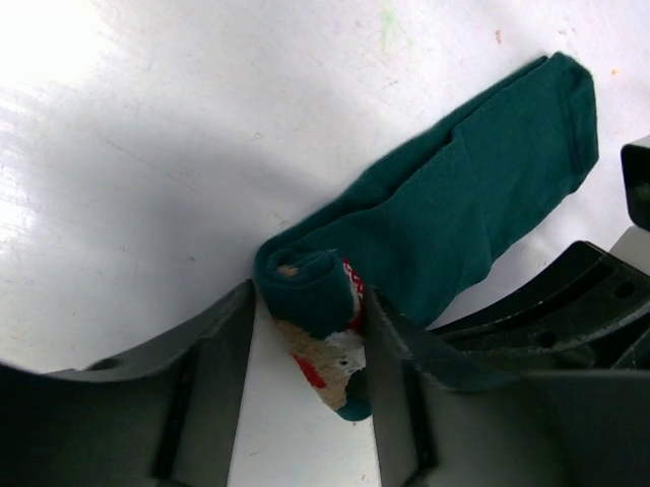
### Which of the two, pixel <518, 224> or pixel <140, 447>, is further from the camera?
pixel <518, 224>

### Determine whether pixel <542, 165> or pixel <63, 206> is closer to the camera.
pixel <63, 206>

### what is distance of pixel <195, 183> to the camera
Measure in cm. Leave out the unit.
13.2

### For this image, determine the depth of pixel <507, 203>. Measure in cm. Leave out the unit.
21.0

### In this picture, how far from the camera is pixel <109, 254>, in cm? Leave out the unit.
12.5

